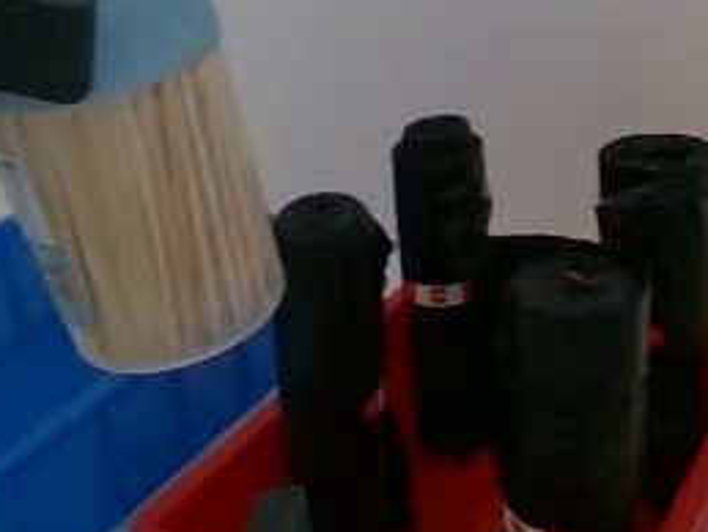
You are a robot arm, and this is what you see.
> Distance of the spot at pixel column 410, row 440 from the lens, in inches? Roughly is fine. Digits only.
21
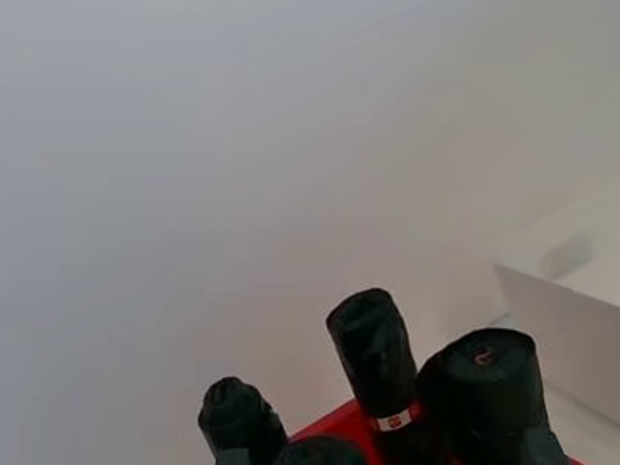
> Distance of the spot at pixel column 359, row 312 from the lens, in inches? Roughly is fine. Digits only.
16
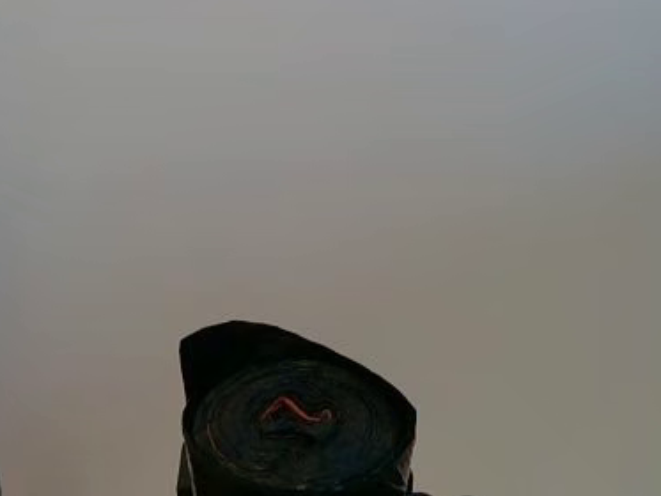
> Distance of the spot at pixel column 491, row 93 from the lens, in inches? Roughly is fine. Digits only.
16
